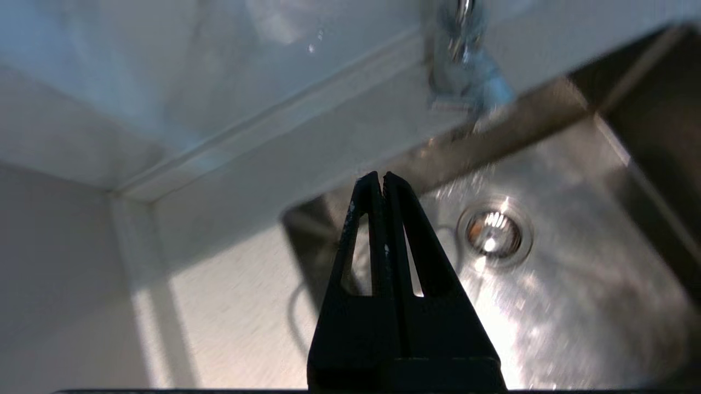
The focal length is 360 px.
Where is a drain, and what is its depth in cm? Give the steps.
Position in the image: (494, 234)
Edges: (487, 199), (504, 268)
Apparent span = √((504 − 487)² + (268 − 199)²) = 71 px
True span ≈ 11.4 cm
Distance = focal length × true span ÷ apparent span = 360 × 11.4 ÷ 71 = 57.8 cm
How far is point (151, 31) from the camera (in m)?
0.259
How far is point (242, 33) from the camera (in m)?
0.296
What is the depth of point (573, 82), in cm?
42.7
